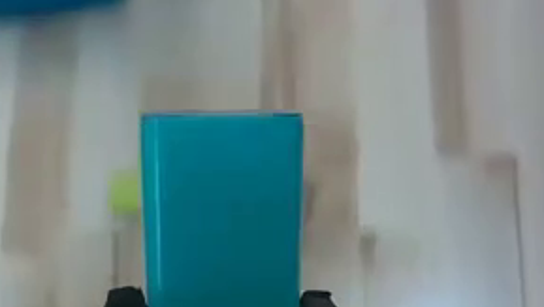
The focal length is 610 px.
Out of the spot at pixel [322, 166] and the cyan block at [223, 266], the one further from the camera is the spot at pixel [322, 166].
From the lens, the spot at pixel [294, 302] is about 3.8 in away.
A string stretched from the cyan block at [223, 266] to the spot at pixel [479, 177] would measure 11.9 in.
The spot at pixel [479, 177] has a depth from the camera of 14.5 in.
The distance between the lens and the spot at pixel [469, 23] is 15.6 in.
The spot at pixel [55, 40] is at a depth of 15.7 in.
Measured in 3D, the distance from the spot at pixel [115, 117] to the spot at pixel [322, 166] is 5.2 in.
